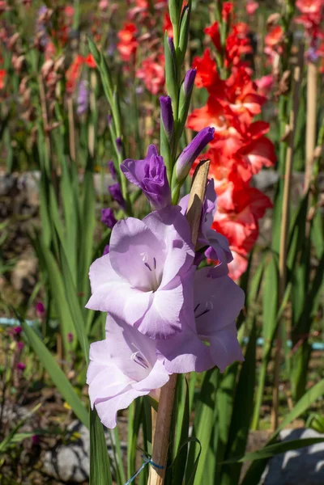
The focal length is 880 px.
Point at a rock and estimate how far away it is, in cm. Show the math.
Location: (72, 456)
Edge pixels: (53, 477), (107, 433)
Apparent size = √((107 − 53)² + (477 − 433)²) = 70 px
Physical size ≈ 11.0 cm
Distance = focal length × physical size ÷ apparent size = 880 × 11.0 ÷ 70 = 138.3 cm
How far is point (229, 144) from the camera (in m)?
1.192
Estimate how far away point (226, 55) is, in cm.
126.9
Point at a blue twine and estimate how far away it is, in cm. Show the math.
Location: (142, 467)
Edge pixels: (125, 483), (153, 461)
Apparent size = √((153 − 125)² + (483 − 461)²) = 36 px
Physical size ≈ 3.4 cm
Distance = focal length × physical size ÷ apparent size = 880 × 3.4 ÷ 36 = 83.1 cm
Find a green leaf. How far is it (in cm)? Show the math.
Location: (74, 306)
Edge pixels: (61, 247), (88, 362)
Apparent size = √((88 − 61)² + (362 − 247)²) = 118 px
Physical size ≈ 13.7 cm
Distance = focal length × physical size ÷ apparent size = 880 × 13.7 ÷ 118 = 102.2 cm
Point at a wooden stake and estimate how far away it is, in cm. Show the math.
Location: (284, 231)
Edge pixels: (271, 428), (300, 47)
Apparent size = √((300 − 271)² + (428 − 47)²) = 382 px
Physical size ≈ 60.5 cm
Distance = focal length × physical size ÷ apparent size = 880 × 60.5 ÷ 382 = 139.4 cm
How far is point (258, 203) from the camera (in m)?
1.232
